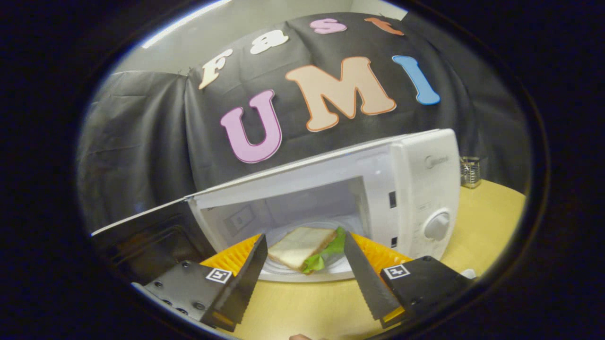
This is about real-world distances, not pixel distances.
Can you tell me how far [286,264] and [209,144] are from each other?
701mm

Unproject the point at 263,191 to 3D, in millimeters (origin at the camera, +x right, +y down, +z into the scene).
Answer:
(-47, 24, 177)

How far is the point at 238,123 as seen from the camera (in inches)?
23.14

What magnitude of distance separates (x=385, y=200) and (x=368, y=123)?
422mm

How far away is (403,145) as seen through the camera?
11.8cm

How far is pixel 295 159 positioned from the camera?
554 millimetres

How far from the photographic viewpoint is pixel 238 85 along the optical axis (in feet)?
1.828

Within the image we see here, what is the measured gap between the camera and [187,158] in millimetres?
644

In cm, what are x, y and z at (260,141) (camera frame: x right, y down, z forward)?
(-17.1, -14.7, 57.7)

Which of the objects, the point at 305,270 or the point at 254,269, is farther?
the point at 305,270

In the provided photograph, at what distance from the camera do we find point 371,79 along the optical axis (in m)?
0.427

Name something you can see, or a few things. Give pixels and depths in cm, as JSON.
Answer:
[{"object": "sandwich", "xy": [302, 245], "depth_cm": 25.6}, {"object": "round plate", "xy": [332, 259], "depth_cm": 23.4}, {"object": "microwave", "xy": [416, 189], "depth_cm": 11.9}]

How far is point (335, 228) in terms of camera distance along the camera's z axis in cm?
33.2

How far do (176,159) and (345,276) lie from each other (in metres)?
0.869

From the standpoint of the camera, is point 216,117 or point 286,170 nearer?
point 286,170

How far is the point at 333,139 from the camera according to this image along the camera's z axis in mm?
509

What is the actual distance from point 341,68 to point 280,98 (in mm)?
282

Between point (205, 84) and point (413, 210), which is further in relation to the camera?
point (205, 84)
